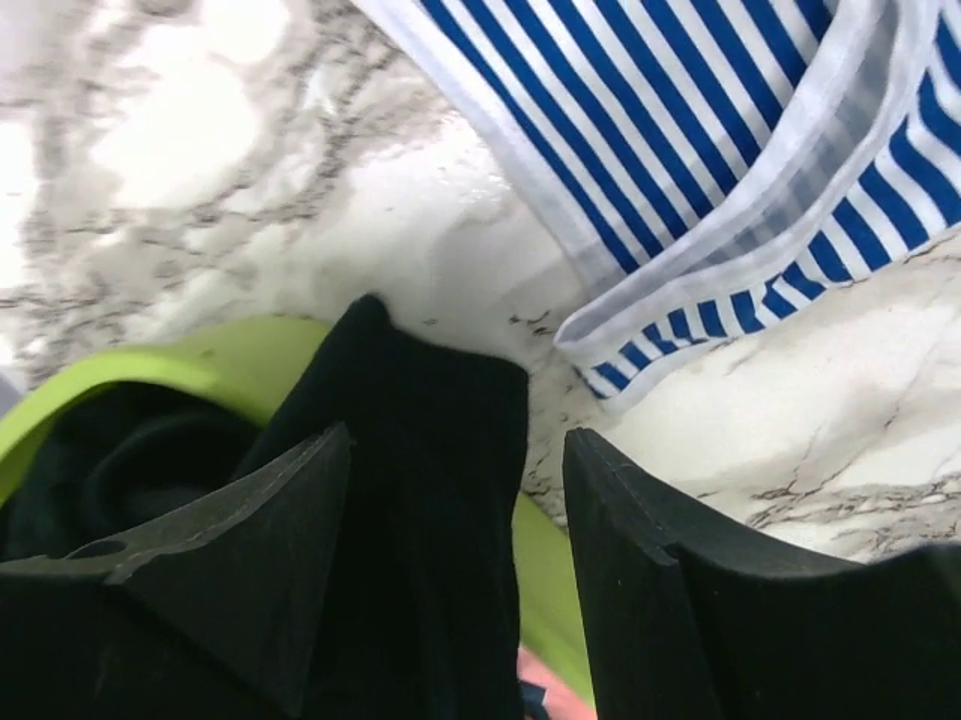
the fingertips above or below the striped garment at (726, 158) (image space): below
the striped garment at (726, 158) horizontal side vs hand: right
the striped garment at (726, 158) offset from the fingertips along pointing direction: 7.5 cm
